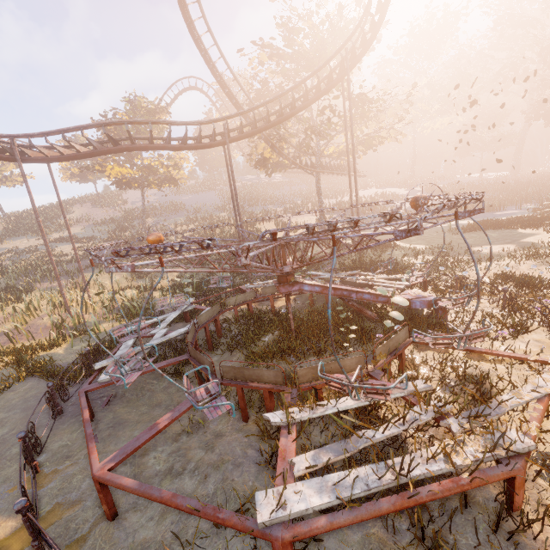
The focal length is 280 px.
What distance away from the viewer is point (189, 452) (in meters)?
5.58

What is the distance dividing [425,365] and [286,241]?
484 centimetres

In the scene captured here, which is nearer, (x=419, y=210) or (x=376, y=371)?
(x=376, y=371)

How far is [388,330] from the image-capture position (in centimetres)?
898

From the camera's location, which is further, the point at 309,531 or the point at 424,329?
the point at 424,329

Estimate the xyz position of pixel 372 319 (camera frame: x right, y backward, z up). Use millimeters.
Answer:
(3361, -9477, -1525)

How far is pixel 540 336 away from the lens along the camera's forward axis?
743 centimetres

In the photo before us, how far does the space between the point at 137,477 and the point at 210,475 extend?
58.6 inches

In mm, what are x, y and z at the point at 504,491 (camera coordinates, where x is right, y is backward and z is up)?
(2982, -3580, -2825)

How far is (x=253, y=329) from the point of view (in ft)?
36.4

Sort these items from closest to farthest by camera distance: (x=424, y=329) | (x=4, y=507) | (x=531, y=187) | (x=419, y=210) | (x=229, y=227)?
1. (x=4, y=507)
2. (x=419, y=210)
3. (x=424, y=329)
4. (x=229, y=227)
5. (x=531, y=187)

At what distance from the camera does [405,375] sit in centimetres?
413

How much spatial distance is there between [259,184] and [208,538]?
73.6 meters

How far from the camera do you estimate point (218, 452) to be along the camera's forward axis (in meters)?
5.31

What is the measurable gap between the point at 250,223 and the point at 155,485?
30591 millimetres

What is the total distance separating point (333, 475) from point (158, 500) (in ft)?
8.04

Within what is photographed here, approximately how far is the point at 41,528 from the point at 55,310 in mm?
16530

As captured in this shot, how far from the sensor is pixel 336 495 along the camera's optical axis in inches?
133

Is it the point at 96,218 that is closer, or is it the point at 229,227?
the point at 229,227

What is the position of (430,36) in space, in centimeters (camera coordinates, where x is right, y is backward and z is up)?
(2444, -4309, 3737)

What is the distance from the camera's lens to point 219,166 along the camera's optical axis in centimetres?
6431

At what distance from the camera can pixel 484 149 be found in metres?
51.5

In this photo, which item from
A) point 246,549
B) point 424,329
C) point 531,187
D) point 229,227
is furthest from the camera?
point 531,187
